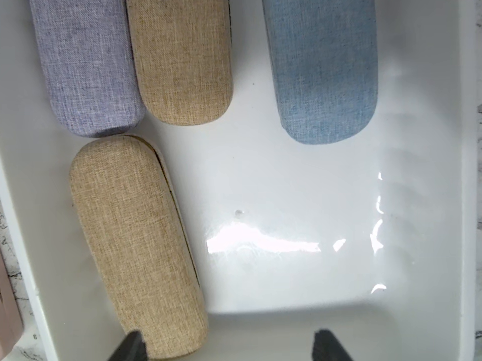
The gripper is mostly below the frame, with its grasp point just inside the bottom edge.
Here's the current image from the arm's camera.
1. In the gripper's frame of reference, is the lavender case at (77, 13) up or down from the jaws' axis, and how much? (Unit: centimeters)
Up: 7.4 centimetres
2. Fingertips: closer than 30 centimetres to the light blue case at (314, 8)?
Yes
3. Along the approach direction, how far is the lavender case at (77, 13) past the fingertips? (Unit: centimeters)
15.1 centimetres
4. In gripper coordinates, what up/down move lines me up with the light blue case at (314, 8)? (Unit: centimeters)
Up: 7.7 centimetres
